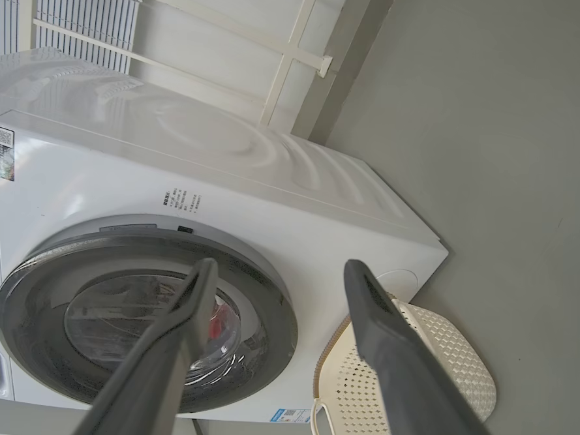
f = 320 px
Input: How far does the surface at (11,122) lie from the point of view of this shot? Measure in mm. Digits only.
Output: 340
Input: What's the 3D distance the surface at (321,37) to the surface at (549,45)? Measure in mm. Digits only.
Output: 820
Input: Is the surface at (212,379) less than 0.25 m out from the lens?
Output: No.
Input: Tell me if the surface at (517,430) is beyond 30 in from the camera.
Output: No.
